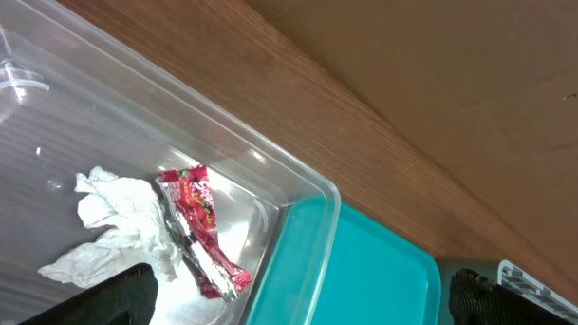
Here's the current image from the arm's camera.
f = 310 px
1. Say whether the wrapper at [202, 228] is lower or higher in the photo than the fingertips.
higher
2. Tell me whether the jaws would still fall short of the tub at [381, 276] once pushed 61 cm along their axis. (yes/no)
no
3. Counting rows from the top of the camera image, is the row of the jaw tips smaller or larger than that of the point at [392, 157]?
larger
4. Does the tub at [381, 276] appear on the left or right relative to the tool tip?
right
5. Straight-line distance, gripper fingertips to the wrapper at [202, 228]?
21 cm
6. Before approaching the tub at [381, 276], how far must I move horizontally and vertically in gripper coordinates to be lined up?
right by 11 cm, down by 26 cm
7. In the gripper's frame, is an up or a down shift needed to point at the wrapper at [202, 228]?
down
